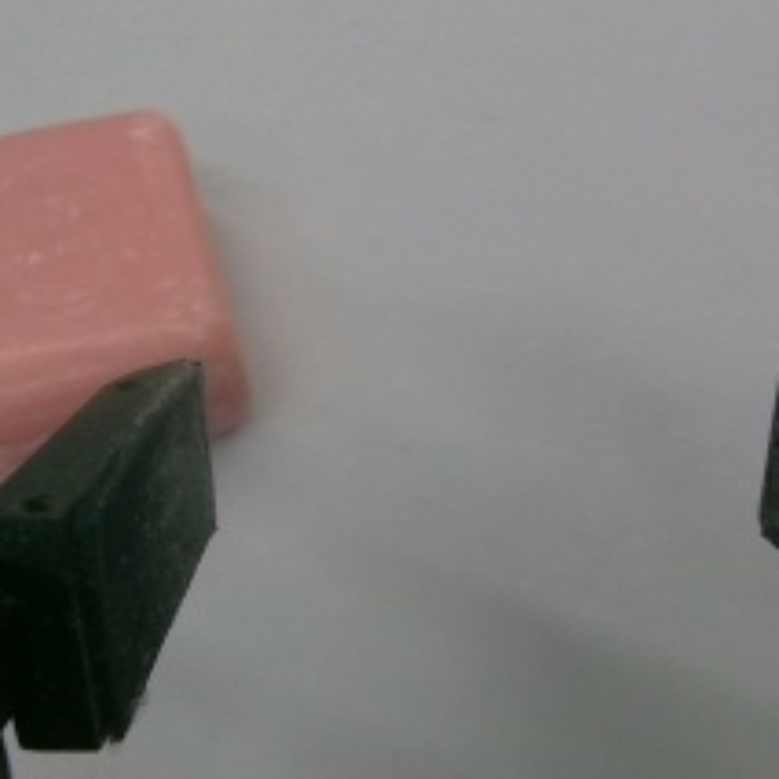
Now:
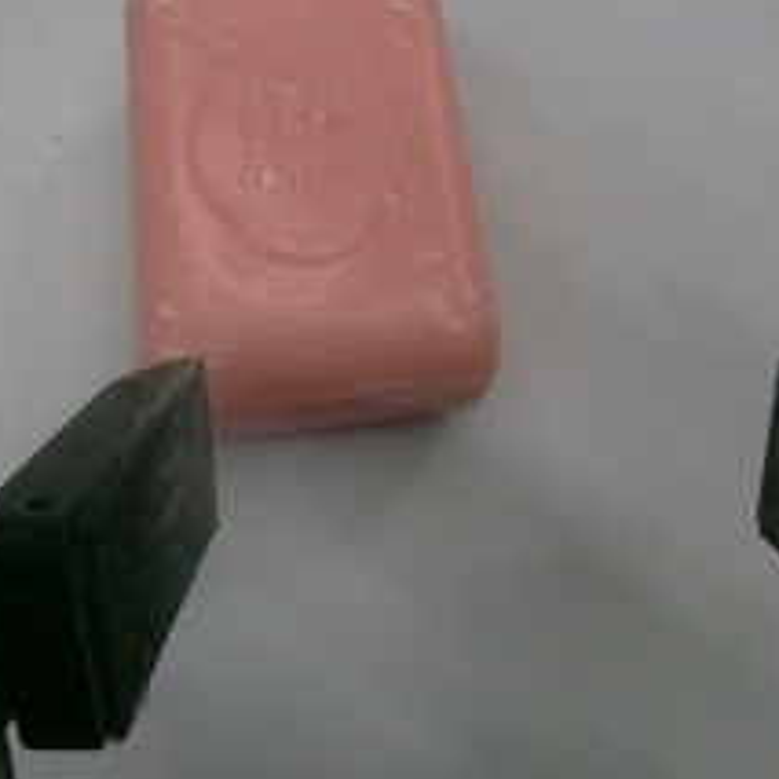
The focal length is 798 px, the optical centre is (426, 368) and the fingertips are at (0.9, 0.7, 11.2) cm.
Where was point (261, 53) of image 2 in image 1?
[32, 182]
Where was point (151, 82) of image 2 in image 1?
out of view
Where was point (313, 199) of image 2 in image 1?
[69, 265]
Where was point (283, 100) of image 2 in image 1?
[48, 208]
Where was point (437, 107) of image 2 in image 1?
[172, 193]
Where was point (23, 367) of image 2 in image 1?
out of view
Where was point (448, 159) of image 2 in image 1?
[181, 223]
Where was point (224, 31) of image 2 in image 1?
[4, 174]
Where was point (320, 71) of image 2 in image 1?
[77, 185]
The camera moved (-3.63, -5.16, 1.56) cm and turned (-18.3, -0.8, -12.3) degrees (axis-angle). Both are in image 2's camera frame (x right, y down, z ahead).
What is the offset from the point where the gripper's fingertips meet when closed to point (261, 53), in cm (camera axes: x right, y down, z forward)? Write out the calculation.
Same point in image 1: (32, 182)
Lens distortion: small
Corrected for the turn = (32, 182) rotated by (18.3, 0.8, 12.3) degrees = (70, -213)
Disparity in y = -213 − 53 = -266 px
Pixels from centre = -213 − 368 = -581 px
Depth = (focal length × move down − pixels from centre × move ahead) / disparity = (798 × (-5.16) − (-581) × 1.56) / (-266) = (-4117.68 − (-906.36)) / (-266) = -3211.32 / (-266) = 12.1 cm
Right of the camera = (x − centre x) × depth / focal length = (261 − 426) × 12.1 / 798 = -2.5 cm
Down from the camera = (y − centre y) × depth / focal length = (53 − 368) × 12.1 / 798 = -4.8 cm
Offset = (right, down, depth) − fingertips = (-2.5, -4.8, 12.1) − (0.9, 0.7, 11.2) = (-3.4, -5.5, 0.9) cm
Between the fingers? no
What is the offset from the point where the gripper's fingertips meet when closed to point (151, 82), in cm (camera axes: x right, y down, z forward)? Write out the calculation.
Same point in image 1: out of view, so can't triangulate
Estimated depth ≈ 11.9 cm
Right of the camera = (x − centre x) × depth / focal length = (151 − 426) × 11.9 / 798 = -4.1 cm
Down from the camera = (y − centre y) × depth / focal length = (82 − 368) × 11.9 / 798 = -4.3 cm
Offset = (right, down, depth) − fingertips = (-4.1, -4.3, 11.9) − (0.9, 0.7, 11.2) = (-5.0, -5.0, 0.7) cm
Between the fingers? no
